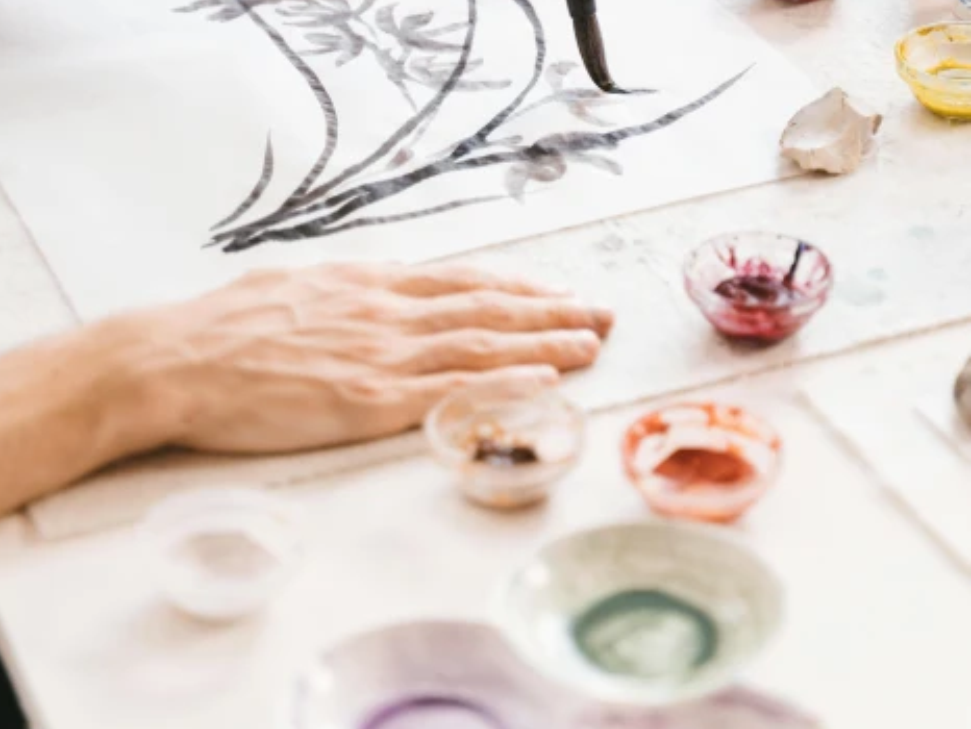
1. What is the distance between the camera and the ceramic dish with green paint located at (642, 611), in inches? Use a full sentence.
The distance from the camera to the ceramic dish with green paint located at (642, 611) comes out to 40.5 inches.
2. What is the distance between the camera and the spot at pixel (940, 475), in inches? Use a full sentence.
The distance from the camera to the spot at pixel (940, 475) comes out to 42.9 inches.
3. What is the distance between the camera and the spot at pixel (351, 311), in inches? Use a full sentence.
The distance from the camera to the spot at pixel (351, 311) comes out to 45.1 inches.
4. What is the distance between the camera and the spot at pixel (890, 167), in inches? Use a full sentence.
The distance from the camera to the spot at pixel (890, 167) comes out to 49.2 inches.
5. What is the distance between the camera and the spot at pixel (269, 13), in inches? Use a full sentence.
The distance from the camera to the spot at pixel (269, 13) comes out to 55.1 inches.
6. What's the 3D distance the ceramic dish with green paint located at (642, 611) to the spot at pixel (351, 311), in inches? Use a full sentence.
The Euclidean distance from the ceramic dish with green paint located at (642, 611) to the spot at pixel (351, 311) measures 7.1 inches.
